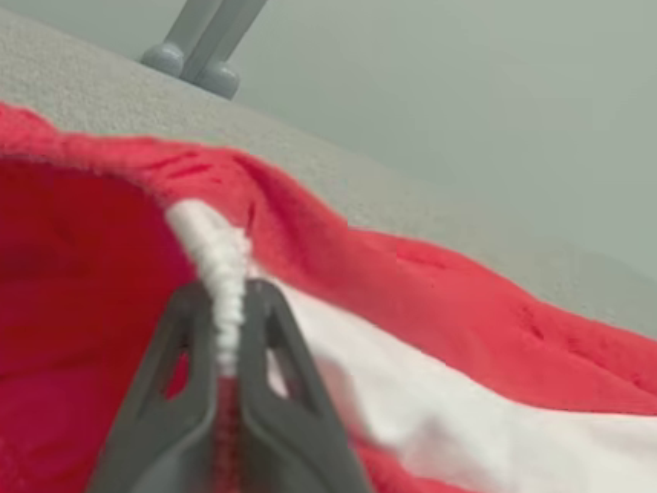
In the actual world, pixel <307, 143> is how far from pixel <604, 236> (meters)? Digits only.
0.815
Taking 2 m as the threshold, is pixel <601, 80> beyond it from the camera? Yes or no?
No
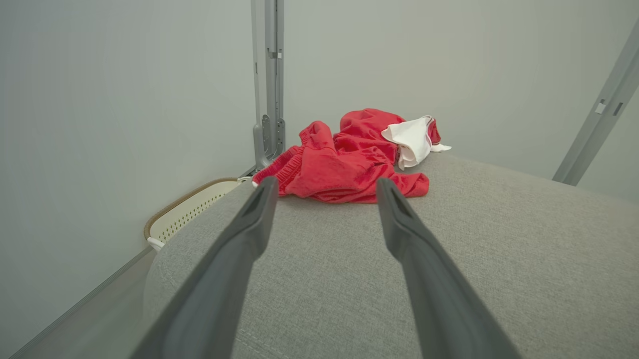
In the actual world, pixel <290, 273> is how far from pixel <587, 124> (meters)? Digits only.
0.881
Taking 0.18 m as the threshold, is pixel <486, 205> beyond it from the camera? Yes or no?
Yes
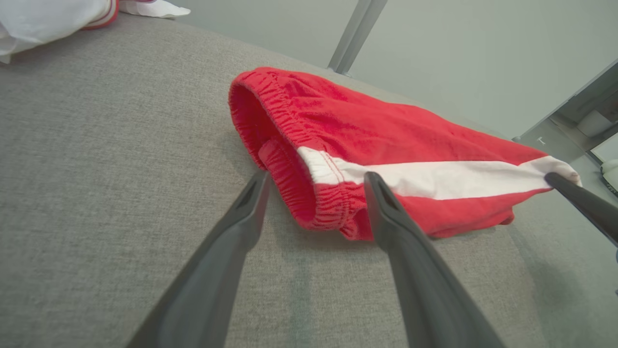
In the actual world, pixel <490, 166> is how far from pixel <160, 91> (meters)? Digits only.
0.289
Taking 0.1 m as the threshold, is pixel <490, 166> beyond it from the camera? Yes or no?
Yes
